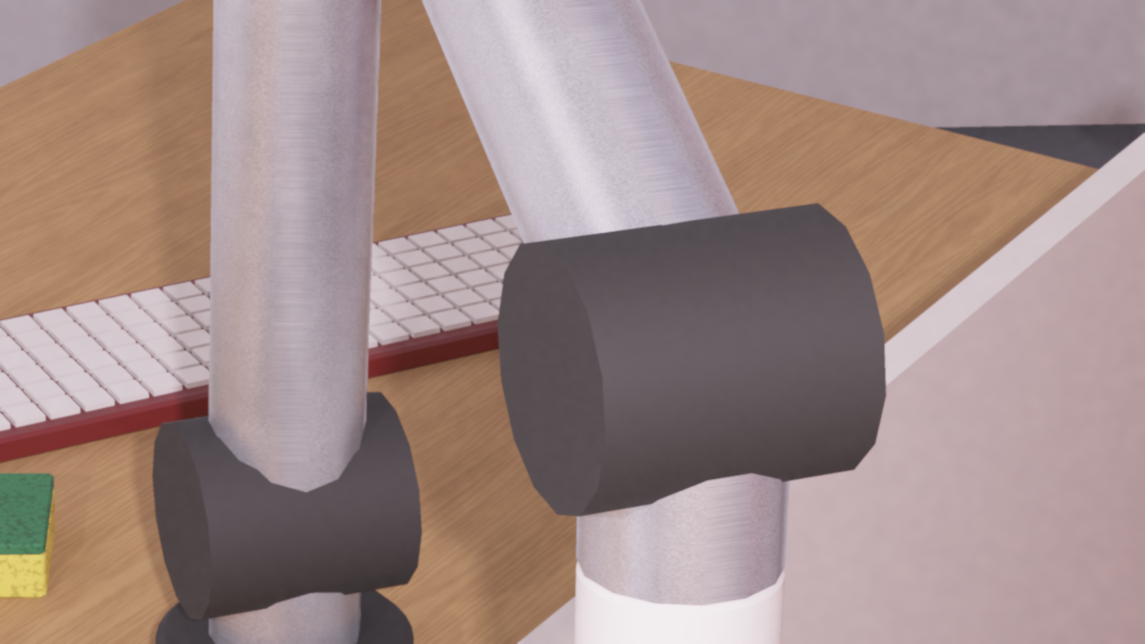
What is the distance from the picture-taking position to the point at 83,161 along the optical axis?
2.082 metres

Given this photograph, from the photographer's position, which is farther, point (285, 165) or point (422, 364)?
point (422, 364)

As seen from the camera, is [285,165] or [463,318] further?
[463,318]

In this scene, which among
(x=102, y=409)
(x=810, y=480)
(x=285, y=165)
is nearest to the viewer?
(x=285, y=165)

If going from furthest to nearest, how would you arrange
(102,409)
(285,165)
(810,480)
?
(102,409)
(810,480)
(285,165)

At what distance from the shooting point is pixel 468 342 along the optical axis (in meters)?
1.860

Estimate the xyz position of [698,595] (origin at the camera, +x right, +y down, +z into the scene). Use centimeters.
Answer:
(3.9, 8.5, 107.9)

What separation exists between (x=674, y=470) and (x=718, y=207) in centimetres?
9.0

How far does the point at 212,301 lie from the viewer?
1451 mm

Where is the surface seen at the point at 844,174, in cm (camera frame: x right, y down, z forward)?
(16.6, -9.0, 211.0)

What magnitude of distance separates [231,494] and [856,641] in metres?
0.360

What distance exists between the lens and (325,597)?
1497 mm

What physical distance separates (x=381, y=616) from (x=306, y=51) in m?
0.299

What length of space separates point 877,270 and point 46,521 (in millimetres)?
569

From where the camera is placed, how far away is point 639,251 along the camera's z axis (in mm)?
1054

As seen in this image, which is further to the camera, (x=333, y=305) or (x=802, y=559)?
(x=802, y=559)

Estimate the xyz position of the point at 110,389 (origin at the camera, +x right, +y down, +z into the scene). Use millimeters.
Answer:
(-237, 35, 1777)

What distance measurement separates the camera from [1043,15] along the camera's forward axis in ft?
15.136

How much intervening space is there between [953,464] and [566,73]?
659mm

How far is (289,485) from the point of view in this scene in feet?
4.805

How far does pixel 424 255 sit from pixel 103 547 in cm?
34.3

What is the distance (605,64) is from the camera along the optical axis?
1.109m

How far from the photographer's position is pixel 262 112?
4.537 ft
